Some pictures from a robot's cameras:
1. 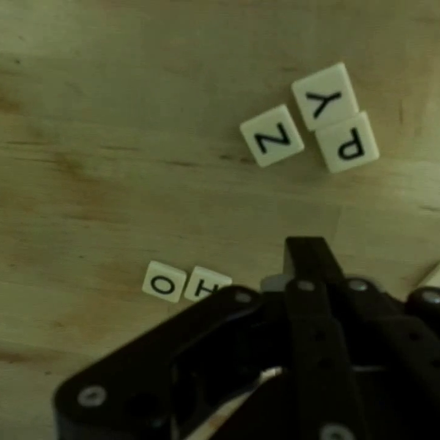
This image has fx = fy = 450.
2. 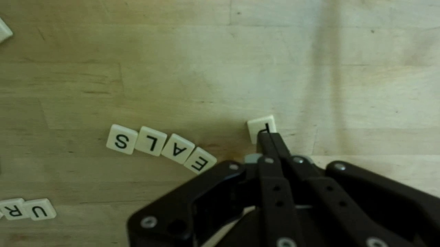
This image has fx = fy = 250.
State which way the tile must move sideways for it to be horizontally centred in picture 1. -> Left
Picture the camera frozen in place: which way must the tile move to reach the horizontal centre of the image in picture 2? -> Right
